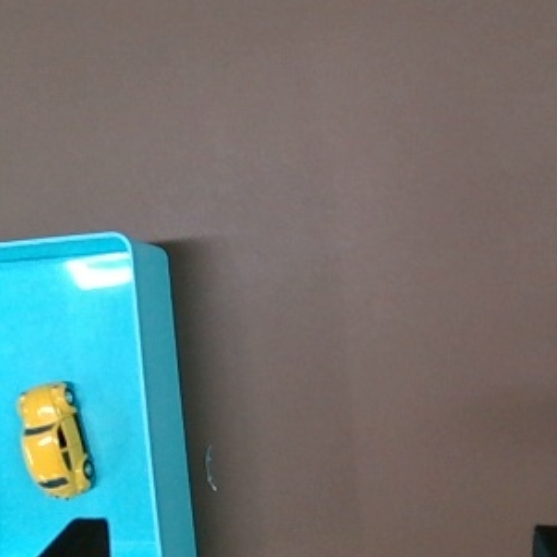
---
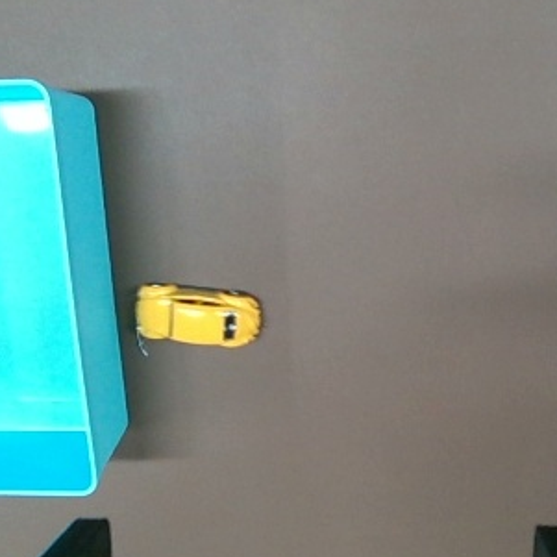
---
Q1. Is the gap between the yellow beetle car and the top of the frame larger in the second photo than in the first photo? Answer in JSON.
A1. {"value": "no"}

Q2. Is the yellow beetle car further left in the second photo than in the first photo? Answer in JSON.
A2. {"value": "no"}

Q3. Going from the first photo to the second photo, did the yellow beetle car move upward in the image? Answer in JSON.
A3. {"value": "yes"}

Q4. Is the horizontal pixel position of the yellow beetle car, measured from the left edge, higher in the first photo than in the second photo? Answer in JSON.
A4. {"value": "no"}

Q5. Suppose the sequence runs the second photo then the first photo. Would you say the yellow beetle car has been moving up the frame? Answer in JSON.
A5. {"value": "no"}

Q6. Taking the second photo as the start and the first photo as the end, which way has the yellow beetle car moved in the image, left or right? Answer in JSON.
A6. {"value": "left"}

